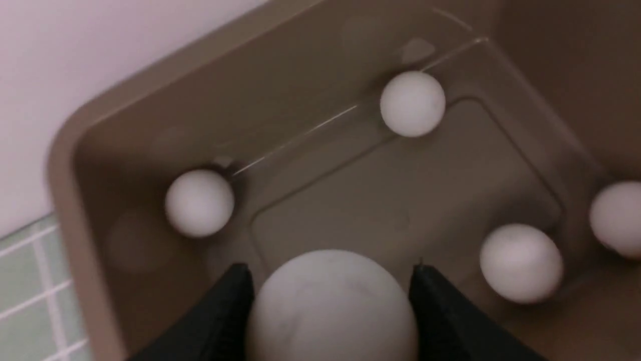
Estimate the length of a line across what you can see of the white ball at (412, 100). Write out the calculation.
Actual size ≈ 4.0 cm
Endpoints: (412, 71), (412, 136)
Size in pixels = 136 - 71 = 65 px
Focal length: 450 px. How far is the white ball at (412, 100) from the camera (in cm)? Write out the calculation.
Depth = focal length * actual size / size in pixels = 450 * 4.0 / 65 = 27.7 cm
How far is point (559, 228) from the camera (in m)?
0.270
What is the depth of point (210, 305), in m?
0.093
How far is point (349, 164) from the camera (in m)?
0.294
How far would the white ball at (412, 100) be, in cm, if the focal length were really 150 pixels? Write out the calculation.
Depth = focal length * actual size / size in pixels = 150 * 4.0 / 65 = 9.2 cm
